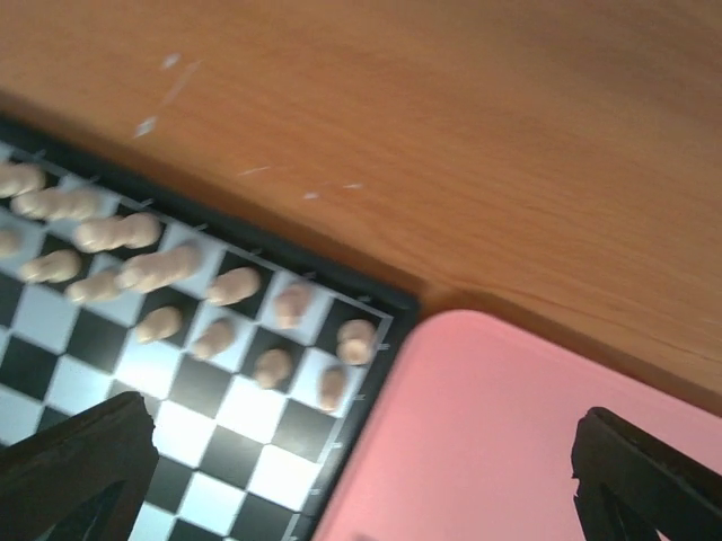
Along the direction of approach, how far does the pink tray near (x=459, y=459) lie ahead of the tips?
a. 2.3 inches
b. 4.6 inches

b.

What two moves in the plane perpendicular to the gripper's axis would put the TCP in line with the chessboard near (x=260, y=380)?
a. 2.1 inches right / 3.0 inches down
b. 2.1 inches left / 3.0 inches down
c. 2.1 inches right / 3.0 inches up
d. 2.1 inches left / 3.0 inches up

b.

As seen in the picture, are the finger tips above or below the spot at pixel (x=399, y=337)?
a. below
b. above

a.

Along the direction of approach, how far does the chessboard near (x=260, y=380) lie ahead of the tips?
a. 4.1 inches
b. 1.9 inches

a.

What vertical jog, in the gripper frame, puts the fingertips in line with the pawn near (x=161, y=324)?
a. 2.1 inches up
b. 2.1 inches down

b.

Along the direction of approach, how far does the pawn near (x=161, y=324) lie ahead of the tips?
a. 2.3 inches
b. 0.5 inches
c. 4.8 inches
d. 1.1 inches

c.

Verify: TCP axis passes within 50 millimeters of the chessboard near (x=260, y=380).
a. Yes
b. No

b.

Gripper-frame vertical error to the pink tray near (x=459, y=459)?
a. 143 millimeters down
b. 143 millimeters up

a.

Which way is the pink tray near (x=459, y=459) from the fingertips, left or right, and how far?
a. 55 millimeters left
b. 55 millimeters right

b.

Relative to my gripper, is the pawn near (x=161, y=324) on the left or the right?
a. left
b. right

a.

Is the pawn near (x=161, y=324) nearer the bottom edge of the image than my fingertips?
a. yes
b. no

b.

